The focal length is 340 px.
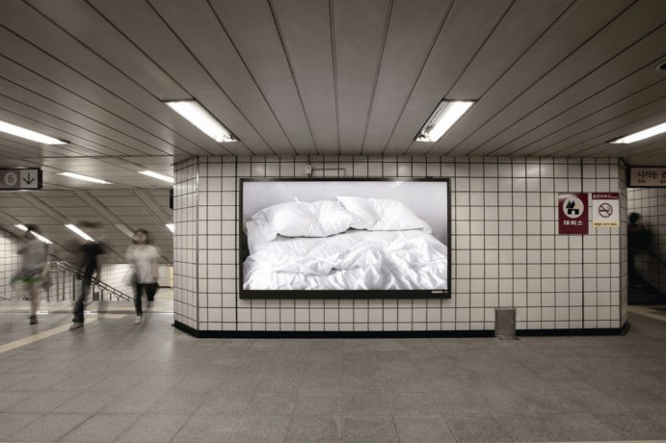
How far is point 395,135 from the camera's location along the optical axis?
410 centimetres

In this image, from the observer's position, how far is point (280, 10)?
1.90m

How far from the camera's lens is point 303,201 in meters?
5.01

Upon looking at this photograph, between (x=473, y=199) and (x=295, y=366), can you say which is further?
(x=473, y=199)

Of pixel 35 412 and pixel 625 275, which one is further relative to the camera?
pixel 625 275

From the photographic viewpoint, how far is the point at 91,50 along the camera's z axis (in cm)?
233

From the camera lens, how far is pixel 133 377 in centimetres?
353

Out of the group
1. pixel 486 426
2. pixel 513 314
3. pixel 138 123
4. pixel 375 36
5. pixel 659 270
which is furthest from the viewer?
pixel 659 270

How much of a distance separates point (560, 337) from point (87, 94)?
21.0 feet

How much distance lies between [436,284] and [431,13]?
3.77 metres

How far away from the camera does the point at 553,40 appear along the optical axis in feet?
6.89

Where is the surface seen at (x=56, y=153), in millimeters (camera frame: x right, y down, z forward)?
(-3948, -961, 5011)

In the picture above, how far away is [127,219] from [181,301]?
6236 mm

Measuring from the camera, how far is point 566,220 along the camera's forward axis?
197 inches

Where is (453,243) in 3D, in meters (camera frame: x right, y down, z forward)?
(1.82, 0.33, 4.98)

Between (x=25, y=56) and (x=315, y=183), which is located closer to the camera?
(x=25, y=56)

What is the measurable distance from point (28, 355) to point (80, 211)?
692 cm

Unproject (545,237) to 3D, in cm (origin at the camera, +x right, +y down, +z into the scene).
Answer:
(323, 25, 499)

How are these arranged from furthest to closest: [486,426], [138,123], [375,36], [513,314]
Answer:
[513,314] > [138,123] > [486,426] > [375,36]

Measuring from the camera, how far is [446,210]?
498 cm

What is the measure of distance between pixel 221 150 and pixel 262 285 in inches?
79.3

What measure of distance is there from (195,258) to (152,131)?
6.47 ft

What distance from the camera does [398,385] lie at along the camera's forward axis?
10.6ft
